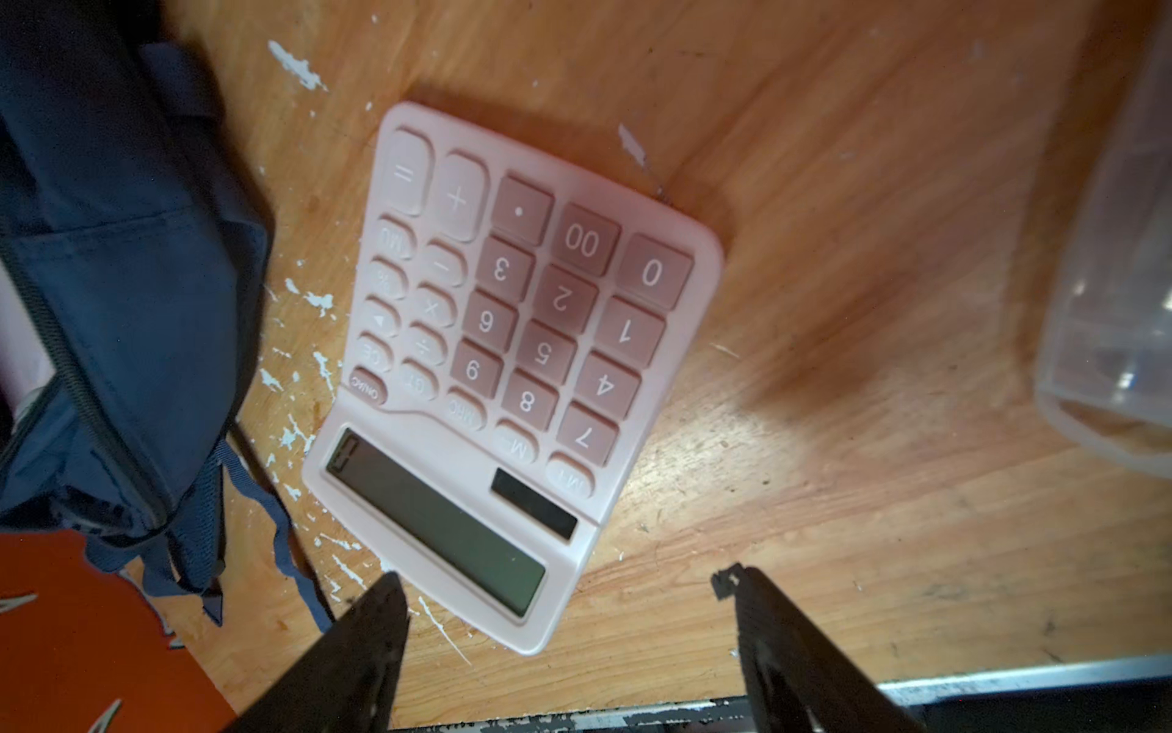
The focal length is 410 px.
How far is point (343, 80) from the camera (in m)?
0.15
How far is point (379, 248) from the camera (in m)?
0.14
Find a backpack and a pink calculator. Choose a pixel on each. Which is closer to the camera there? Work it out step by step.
Backpack: at (136, 237), depth ≈ 16.1 cm
Pink calculator: at (535, 283), depth ≈ 12.4 cm
Depths: 12.4 < 16.1
Answer: pink calculator
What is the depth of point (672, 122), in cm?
11.3
